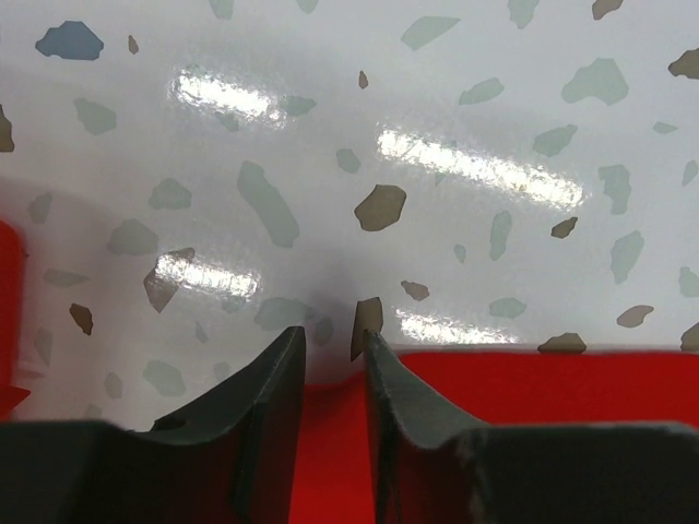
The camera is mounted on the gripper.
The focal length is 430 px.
**how far away is pixel 184,153 from the camera in this shot
Use m. Tell me briefly.**
0.140 m.

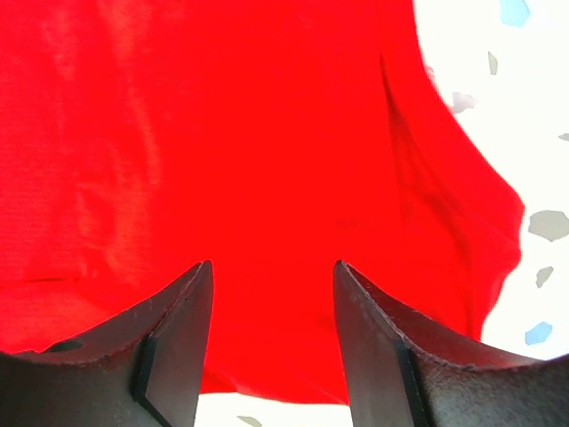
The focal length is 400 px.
**how far away is pixel 64,223 from the camera in this shot
Use m. Tell me briefly.**
0.225 m.

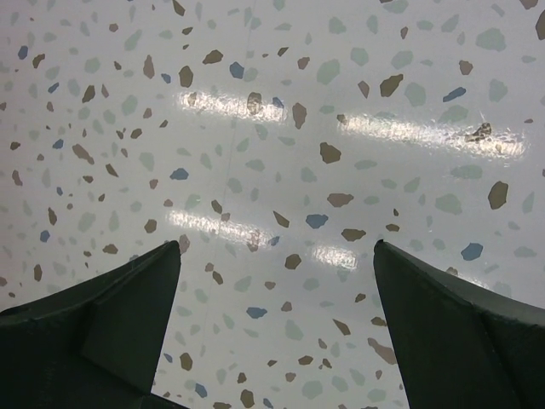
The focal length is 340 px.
**how far away is pixel 309,221 from the camera in this shot
Use m. Tell me briefly.**
0.284 m.

